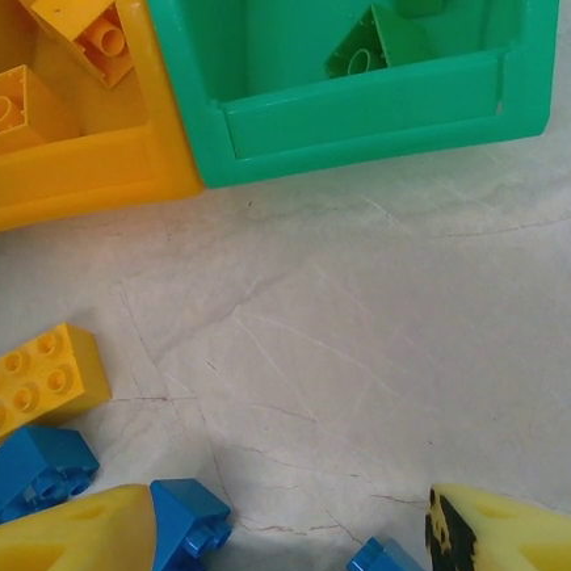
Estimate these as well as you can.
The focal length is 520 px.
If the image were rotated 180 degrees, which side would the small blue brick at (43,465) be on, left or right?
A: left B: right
B: right
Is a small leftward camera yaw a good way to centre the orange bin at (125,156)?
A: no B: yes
B: yes
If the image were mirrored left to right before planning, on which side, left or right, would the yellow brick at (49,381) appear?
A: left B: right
B: right
